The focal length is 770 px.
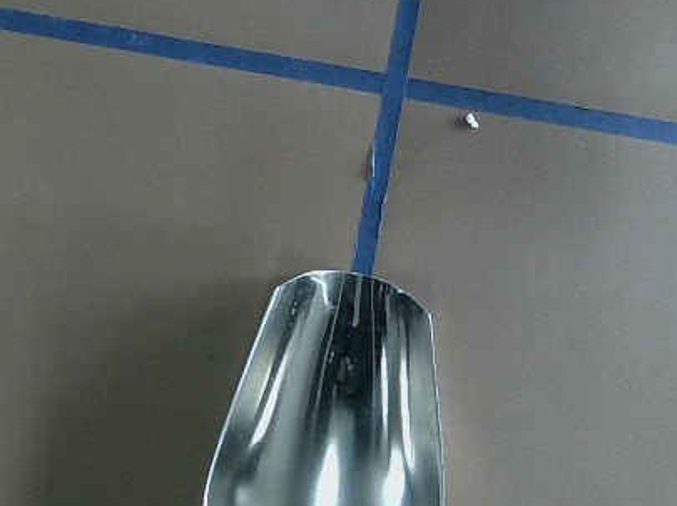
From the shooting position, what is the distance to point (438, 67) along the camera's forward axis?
359mm

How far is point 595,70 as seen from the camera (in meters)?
0.360

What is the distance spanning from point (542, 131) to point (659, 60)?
6.4 centimetres

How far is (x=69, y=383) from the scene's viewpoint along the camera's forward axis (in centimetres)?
35.3

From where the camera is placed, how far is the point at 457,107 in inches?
14.12

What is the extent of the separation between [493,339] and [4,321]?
225mm

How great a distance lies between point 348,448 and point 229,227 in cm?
11.3

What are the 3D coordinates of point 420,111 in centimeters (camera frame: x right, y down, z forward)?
(3.8, -6.6, 35.8)

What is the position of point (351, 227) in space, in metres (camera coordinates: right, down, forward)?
(0.006, -0.012, 0.356)

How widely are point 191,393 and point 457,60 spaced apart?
197mm

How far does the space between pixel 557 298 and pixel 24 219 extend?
0.248 meters

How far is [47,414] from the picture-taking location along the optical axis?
352 millimetres

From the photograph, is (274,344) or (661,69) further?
(661,69)

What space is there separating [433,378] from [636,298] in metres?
0.102

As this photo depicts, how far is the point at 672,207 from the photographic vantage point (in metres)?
0.358

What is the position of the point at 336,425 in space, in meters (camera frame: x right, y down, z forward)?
(-0.001, 0.074, 0.333)

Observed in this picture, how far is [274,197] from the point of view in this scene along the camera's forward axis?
35.6 centimetres

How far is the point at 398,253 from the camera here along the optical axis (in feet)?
1.169

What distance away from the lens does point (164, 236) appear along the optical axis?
35.5cm
